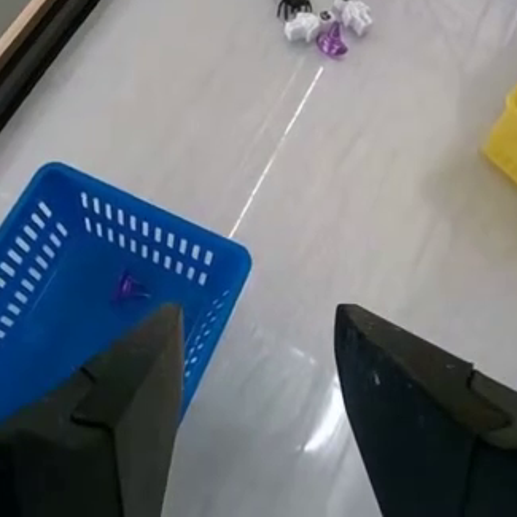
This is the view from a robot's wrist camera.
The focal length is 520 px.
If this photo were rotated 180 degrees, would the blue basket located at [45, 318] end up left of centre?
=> no
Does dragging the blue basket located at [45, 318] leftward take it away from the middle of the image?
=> yes
